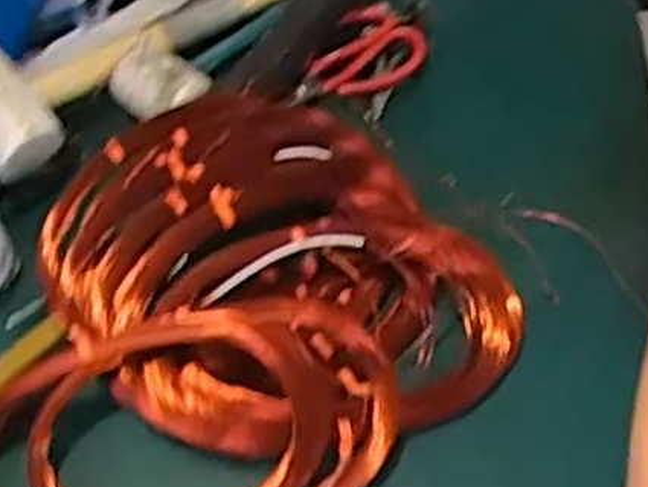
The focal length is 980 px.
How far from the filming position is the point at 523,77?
30.02 inches

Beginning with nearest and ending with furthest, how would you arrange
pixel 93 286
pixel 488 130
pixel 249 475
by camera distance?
pixel 249 475
pixel 93 286
pixel 488 130

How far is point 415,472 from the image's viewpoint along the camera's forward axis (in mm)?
530

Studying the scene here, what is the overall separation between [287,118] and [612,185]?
0.24 metres

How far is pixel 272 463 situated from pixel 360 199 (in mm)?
170

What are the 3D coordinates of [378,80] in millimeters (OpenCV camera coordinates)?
(40, -121, 741)

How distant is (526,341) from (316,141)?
0.20 metres

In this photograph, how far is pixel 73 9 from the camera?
31.66 inches

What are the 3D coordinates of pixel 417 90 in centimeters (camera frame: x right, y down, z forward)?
(6.9, -11.3, 74.3)

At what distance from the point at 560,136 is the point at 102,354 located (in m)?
0.38

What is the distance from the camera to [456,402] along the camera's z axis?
21.92 inches

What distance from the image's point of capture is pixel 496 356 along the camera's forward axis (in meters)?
0.56

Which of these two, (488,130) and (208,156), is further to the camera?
(488,130)

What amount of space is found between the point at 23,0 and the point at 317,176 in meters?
0.31

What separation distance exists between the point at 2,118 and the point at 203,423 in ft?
0.80

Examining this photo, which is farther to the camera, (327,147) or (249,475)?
(327,147)

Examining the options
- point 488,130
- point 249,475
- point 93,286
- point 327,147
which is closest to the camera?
point 249,475

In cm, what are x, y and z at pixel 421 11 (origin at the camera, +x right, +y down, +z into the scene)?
(7.6, -18.1, 78.5)

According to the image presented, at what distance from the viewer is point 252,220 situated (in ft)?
2.00

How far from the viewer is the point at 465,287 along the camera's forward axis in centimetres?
56.4

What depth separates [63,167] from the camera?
680 millimetres

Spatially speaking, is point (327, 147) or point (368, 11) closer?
point (327, 147)

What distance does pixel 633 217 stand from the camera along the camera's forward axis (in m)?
0.70
